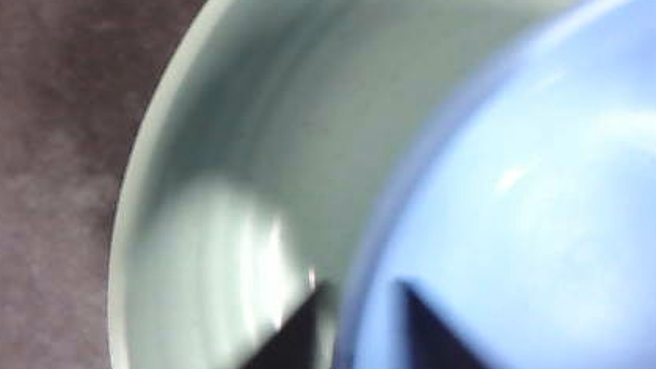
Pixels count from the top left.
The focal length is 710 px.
> Sorting the image centre and the blue bowl at (606, 239) by x descending, which comes first, the centre or the object?
[a] the object
[b] the centre
[a] the object
> Would you be wrong to say the blue bowl at (606, 239) is in neither the centre nor the left of the picture?
[a] no
[b] yes
[a] no
